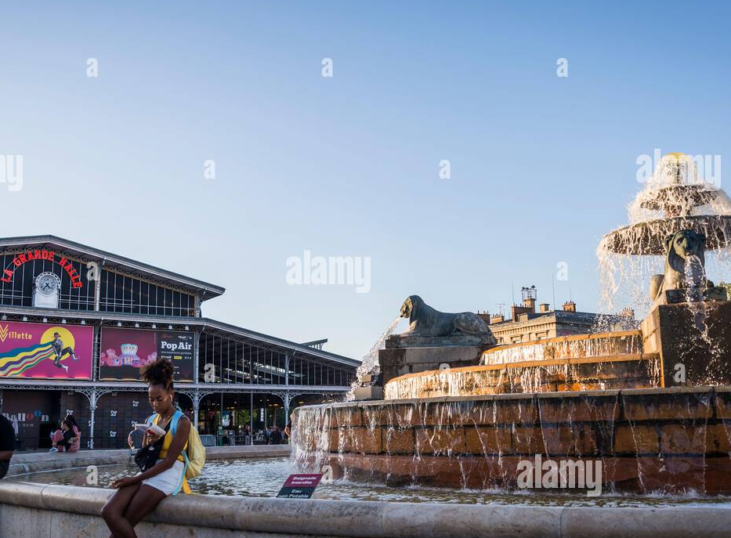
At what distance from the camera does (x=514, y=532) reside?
11.9 feet

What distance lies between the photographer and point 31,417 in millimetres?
34103

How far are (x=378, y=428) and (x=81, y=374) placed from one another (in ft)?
100

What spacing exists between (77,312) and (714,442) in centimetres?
3361

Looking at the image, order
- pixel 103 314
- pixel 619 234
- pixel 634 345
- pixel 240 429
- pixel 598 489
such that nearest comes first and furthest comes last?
pixel 598 489 → pixel 634 345 → pixel 619 234 → pixel 103 314 → pixel 240 429

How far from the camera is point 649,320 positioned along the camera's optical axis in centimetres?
884

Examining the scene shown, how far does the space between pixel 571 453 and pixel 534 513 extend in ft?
11.5

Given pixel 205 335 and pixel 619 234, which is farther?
pixel 205 335

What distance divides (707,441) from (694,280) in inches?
145

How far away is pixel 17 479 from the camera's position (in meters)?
9.36

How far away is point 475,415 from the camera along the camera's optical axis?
24.4 feet

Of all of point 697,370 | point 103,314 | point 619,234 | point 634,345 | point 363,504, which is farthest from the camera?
point 103,314

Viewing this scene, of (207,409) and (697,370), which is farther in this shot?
(207,409)

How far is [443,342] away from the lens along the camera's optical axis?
1374 centimetres

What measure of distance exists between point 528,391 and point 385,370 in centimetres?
465

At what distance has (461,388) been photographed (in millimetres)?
10015

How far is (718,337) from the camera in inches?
321

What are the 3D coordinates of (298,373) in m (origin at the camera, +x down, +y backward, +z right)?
(6.67, -44.09, -4.28)

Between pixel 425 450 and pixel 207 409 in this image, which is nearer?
pixel 425 450

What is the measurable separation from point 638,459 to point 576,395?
2.62ft

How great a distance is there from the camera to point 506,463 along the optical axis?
724 centimetres

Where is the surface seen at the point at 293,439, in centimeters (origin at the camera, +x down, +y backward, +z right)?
(277, -1123, -117)

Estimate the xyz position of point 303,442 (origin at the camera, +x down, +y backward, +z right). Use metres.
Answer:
(2.54, -10.14, -0.91)
